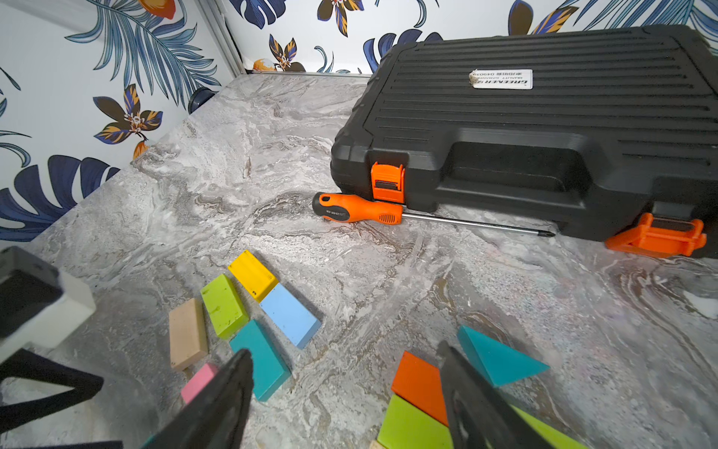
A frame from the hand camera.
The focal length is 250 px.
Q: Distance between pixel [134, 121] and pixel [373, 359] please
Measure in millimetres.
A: 661 mm
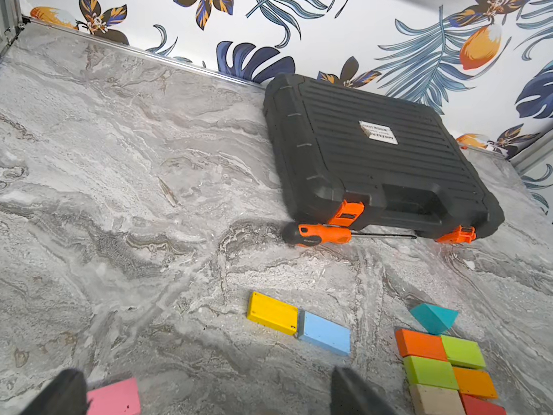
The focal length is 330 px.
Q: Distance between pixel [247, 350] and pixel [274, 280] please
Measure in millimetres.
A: 97 mm
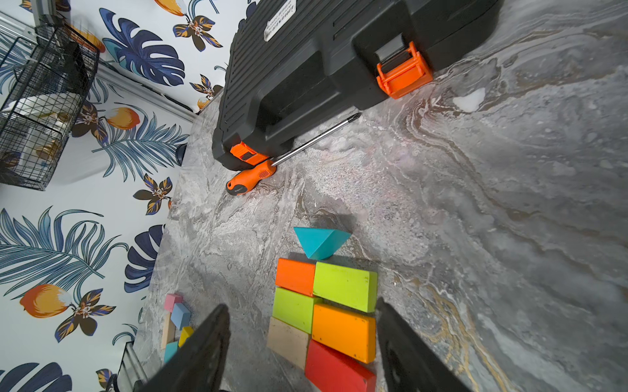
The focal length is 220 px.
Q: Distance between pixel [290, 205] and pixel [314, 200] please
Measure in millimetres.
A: 43 mm
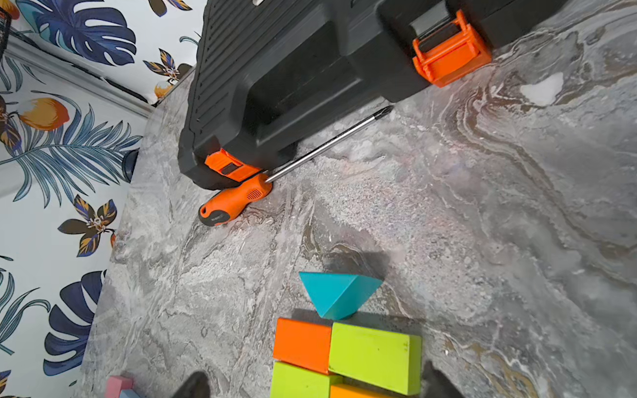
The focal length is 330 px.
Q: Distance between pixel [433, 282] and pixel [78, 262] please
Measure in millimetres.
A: 791 mm
